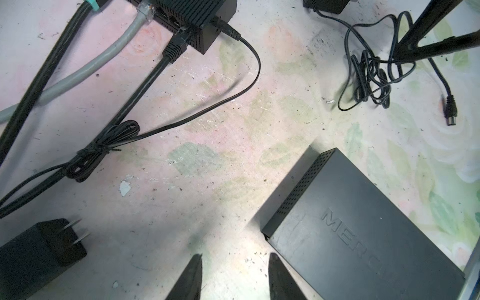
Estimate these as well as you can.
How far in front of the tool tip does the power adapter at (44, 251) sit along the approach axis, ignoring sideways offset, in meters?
Roughly 0.018m.
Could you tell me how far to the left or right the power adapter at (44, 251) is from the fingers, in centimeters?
It's 13.0cm to the left.
